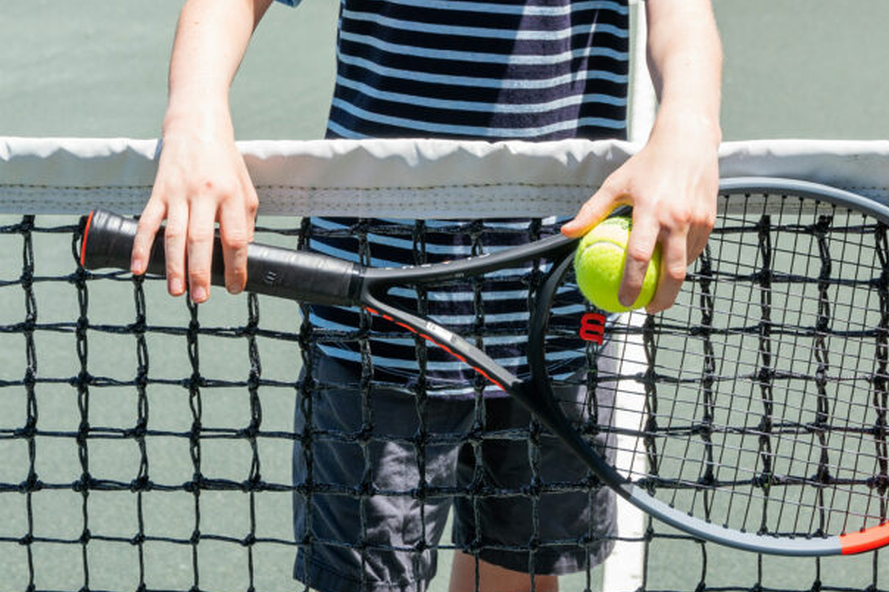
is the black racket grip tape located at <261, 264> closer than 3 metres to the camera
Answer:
yes
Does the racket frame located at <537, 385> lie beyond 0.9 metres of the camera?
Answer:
yes
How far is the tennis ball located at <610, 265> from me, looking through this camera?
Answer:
1.29 metres
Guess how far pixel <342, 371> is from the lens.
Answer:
1.51 metres
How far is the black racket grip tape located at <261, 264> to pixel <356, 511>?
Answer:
0.31 metres
